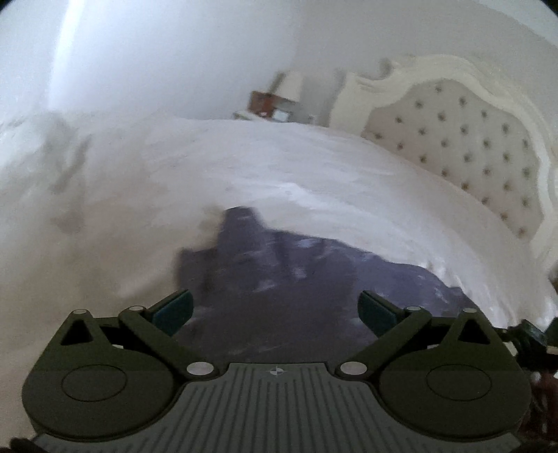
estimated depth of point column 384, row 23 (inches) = 45
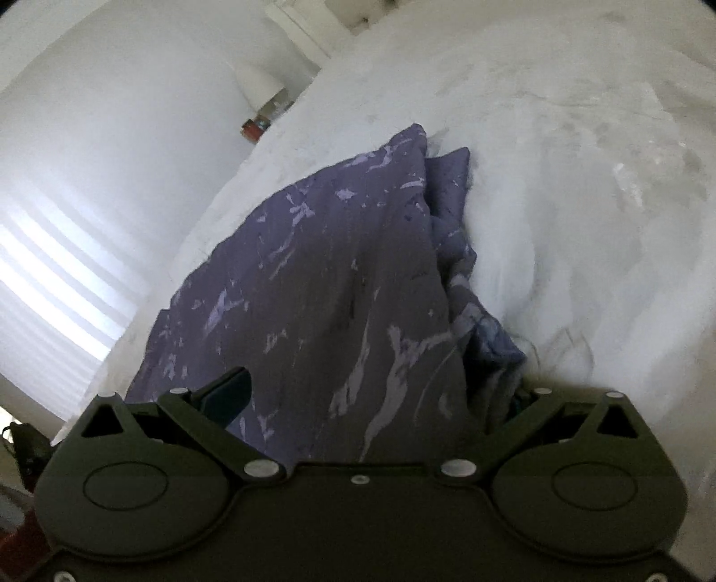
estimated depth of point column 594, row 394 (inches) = 4
